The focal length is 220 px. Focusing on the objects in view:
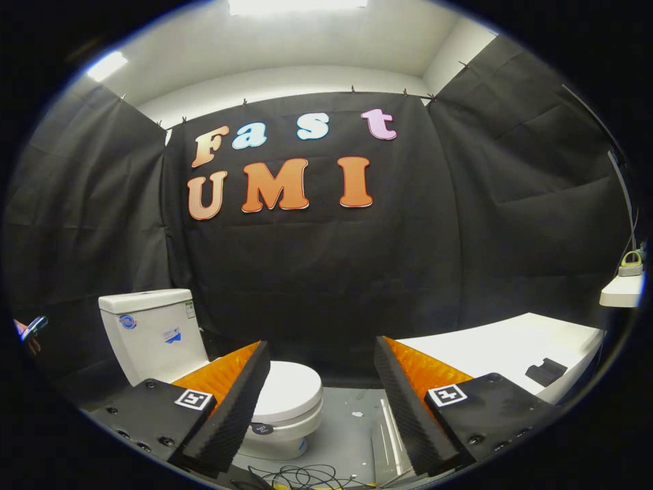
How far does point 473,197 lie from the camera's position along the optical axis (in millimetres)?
1060

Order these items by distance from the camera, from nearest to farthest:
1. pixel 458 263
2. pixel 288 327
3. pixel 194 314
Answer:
pixel 194 314, pixel 458 263, pixel 288 327

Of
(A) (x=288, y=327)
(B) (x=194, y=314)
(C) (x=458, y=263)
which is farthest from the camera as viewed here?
(A) (x=288, y=327)

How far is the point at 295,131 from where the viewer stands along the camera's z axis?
4.201 feet

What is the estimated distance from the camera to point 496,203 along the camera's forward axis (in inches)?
38.56

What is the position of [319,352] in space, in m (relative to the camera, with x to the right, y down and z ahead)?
(-0.044, 0.799, 1.257)

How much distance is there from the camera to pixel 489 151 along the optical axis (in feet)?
3.191

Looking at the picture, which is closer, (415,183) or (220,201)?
(415,183)

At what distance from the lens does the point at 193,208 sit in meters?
1.393

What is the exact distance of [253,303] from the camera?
4.318 feet

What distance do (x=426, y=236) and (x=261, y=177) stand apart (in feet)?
3.564

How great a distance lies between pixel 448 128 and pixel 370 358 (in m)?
1.789

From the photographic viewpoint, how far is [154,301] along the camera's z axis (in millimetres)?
558

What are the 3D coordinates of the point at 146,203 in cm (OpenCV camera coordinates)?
(-149.1, -41.0, 131.9)

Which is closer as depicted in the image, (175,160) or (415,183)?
(415,183)

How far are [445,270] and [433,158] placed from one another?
78.5 centimetres

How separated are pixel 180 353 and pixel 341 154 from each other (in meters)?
1.437

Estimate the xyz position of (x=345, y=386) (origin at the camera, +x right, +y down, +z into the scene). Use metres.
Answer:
(0.136, 1.138, 1.218)

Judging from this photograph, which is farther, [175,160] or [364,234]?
[175,160]

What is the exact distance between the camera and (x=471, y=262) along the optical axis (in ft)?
3.535

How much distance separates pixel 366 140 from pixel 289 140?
1.657 ft

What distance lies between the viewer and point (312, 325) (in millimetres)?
1258

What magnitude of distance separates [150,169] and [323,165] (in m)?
1.550
